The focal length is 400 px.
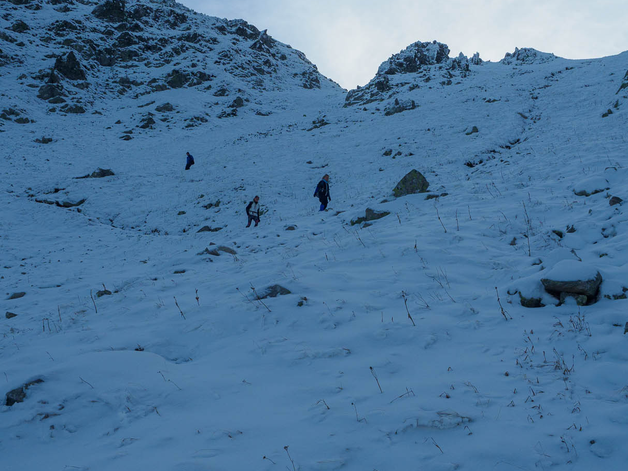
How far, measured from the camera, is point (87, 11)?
66192 millimetres

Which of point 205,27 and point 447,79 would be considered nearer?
point 447,79

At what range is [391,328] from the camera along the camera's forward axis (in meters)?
5.09

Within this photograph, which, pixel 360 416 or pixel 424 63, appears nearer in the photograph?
pixel 360 416

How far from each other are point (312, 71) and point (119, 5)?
106 feet

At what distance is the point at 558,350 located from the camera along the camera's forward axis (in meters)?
4.13

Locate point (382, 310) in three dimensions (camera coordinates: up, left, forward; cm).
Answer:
(-106, -97, 559)

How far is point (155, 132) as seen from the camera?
36.5m

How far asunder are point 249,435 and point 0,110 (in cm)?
4266

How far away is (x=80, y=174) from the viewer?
75.6ft

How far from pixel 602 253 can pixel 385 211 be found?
5875 millimetres

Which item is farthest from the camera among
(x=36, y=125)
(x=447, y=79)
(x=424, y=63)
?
(x=424, y=63)

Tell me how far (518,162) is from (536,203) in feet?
19.6

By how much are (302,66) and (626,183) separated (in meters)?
71.6

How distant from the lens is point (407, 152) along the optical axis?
816 inches

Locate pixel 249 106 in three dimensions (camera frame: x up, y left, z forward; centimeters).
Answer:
(1465, 731, 4649)

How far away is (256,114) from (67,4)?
4563cm

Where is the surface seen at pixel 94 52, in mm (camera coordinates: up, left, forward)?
(24060, 28900, 54757)

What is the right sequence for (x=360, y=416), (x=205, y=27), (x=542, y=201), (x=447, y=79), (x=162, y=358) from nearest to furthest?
(x=360, y=416), (x=162, y=358), (x=542, y=201), (x=447, y=79), (x=205, y=27)

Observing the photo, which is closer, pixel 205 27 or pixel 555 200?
pixel 555 200

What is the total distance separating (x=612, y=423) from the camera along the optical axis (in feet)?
9.80

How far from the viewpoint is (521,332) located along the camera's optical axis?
4.57 metres

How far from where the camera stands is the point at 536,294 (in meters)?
5.13
